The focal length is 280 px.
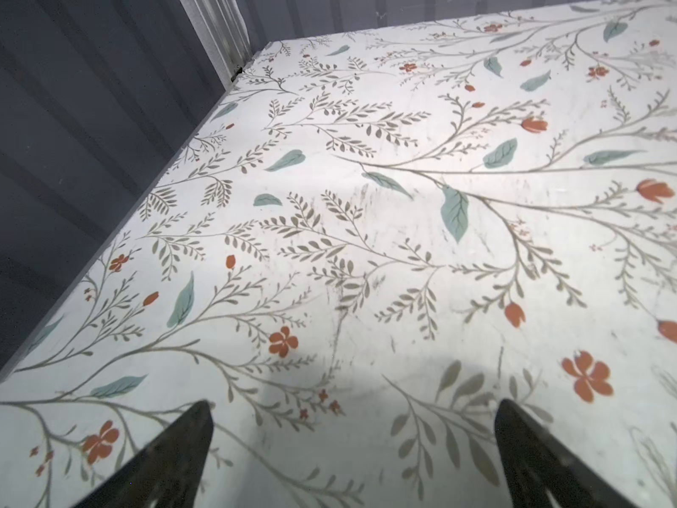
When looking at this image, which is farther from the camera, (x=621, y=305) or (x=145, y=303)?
(x=145, y=303)

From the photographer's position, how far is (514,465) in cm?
8.2

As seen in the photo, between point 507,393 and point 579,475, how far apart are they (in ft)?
0.155

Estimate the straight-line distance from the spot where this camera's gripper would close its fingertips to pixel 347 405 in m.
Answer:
0.027

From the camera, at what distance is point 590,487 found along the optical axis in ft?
0.194

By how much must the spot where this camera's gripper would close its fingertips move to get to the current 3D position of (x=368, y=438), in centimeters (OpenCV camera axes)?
(0.8, 1.6, 1.7)

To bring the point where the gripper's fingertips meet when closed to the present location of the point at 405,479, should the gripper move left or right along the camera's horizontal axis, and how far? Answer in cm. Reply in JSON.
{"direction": "right", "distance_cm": 2.0}

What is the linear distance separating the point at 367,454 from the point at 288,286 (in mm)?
84

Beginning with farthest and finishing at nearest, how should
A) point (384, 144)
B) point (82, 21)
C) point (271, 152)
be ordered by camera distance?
point (82, 21)
point (271, 152)
point (384, 144)

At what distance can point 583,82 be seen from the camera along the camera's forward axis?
0.640 ft

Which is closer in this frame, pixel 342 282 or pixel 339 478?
pixel 339 478

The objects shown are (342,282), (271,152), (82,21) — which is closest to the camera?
(342,282)

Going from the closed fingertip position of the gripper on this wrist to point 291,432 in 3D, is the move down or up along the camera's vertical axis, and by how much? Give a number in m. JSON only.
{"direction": "down", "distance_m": 0.018}

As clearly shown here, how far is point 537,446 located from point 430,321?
0.062 metres

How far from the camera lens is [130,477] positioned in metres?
0.067

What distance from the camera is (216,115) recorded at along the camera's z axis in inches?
11.44

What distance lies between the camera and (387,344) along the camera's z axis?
129 mm

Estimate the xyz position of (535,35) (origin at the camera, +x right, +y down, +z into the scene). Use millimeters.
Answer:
(173, -179, 242)

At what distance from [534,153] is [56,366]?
0.982 feet

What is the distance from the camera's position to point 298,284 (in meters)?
0.159

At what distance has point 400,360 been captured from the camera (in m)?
0.124

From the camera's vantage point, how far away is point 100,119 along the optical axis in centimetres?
28.1

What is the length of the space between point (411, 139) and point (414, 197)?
0.178 ft

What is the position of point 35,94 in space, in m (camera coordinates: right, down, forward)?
(-0.237, -0.117, 0.237)

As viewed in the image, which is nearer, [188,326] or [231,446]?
[231,446]

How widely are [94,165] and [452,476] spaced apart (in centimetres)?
35.4

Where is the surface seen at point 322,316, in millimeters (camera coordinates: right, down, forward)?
(-8, 29, 145)
